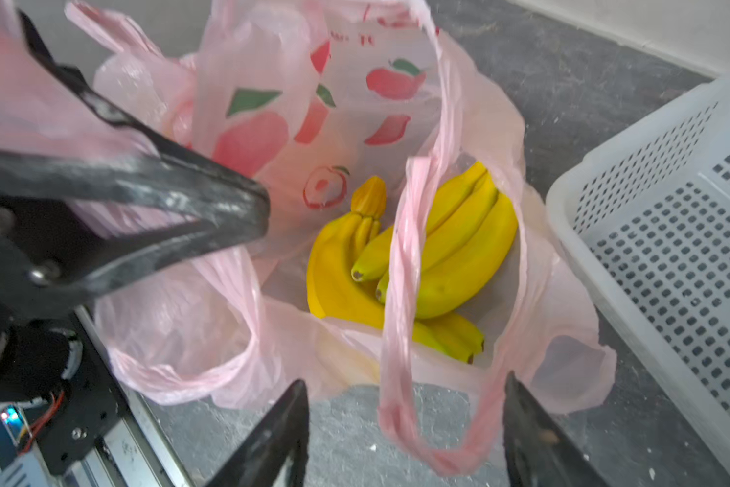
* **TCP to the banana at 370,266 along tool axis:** 0.165 m
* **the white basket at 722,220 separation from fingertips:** 0.414 m
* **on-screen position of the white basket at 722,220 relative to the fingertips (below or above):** above
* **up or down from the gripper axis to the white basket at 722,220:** down
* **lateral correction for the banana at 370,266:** left
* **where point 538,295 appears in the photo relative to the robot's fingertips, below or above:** above
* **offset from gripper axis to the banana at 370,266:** left: 0.036 m and down: 0.078 m
